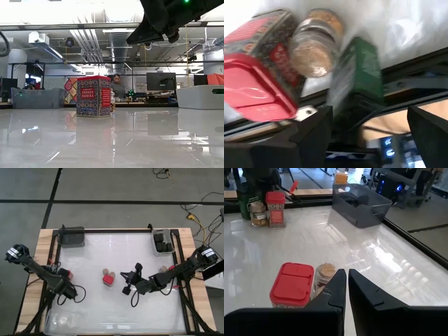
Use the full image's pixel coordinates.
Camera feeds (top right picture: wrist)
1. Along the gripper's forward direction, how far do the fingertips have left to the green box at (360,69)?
2.0 centimetres
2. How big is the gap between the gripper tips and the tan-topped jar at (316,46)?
6.0 centimetres
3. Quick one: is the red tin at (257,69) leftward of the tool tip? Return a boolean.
true
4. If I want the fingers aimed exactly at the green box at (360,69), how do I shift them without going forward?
left by 0.7 centimetres, up by 2.6 centimetres
